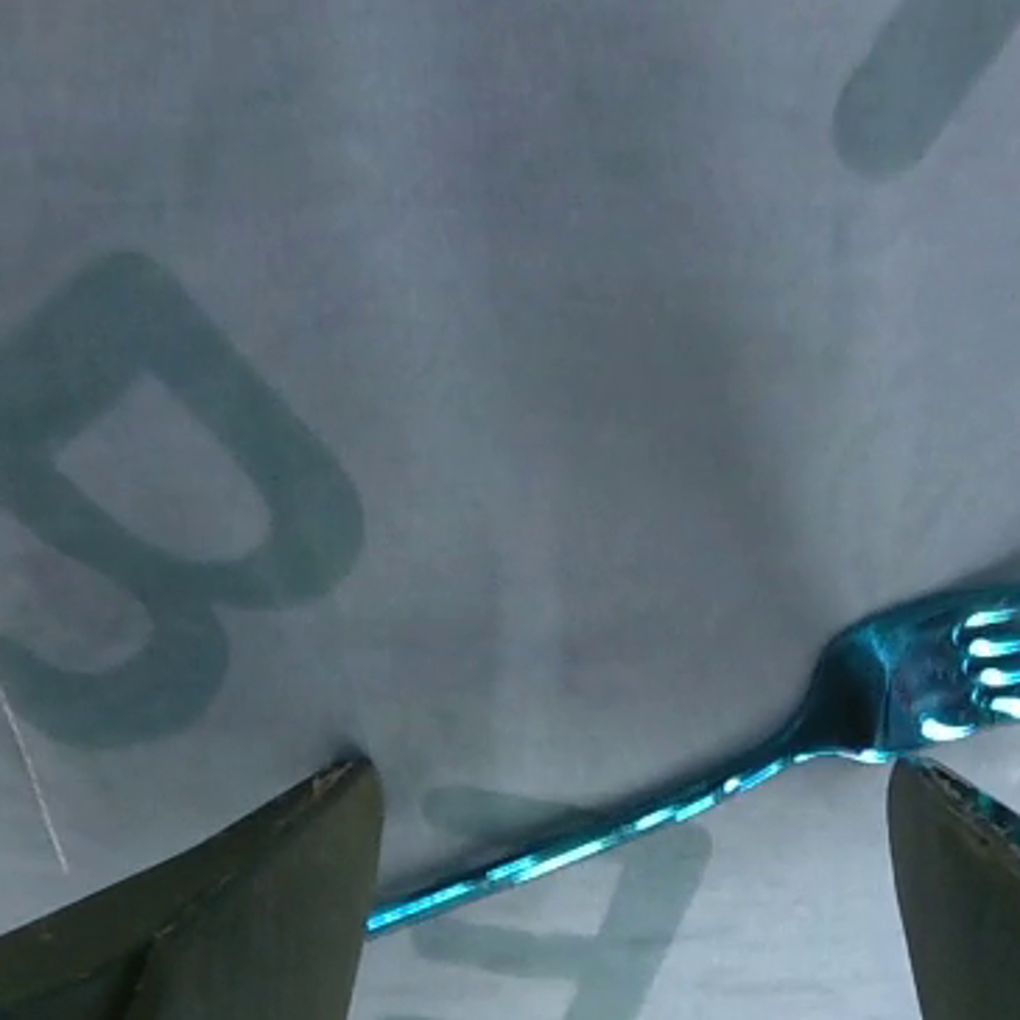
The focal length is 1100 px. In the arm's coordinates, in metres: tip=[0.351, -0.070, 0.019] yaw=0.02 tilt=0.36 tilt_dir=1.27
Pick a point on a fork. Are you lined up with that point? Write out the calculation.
Fork: at (945, 688)
Where the gripper would land: (628, 779)
Gap right in the picture ≈ 0.042 m
Gap up in the picture ≈ 0.012 m
Picture right, in the arm's axes = (cos(yaw), sin(yaw)) = (cos(0.02), sin(0.02)) = (1.000, 0.020)
Picture up, in the arm's axes = (-sin(yaw), cos(yaw)) = (-0.020, 1.000)
Move = gap right × picture right + gap up × picture up = 0.042 × (1.000, 0.020) + 0.012 × (-0.020, 1.000) = (0.042, 0.013) m
Target = tip + move = (0.351, -0.070) + (0.042, 0.013) = (0.393, -0.057) m
Distance to move = √(0.042² + 0.013²) = 0.044 m
Lined up (within 0.02 m)? 0.044 ≥ 0.02, so no
